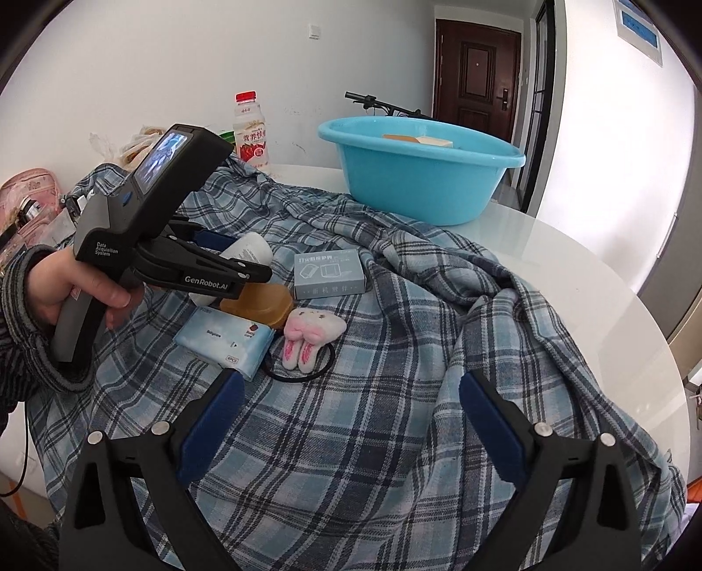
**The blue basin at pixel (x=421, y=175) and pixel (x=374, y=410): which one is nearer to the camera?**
That's pixel (x=374, y=410).

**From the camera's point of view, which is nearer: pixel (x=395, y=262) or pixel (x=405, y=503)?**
Should be pixel (x=405, y=503).

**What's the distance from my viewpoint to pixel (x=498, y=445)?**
It's 3 inches away.

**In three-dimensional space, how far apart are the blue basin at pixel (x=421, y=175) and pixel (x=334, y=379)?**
Straight line: 9 inches.

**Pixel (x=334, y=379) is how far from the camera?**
Depth: 7 inches.

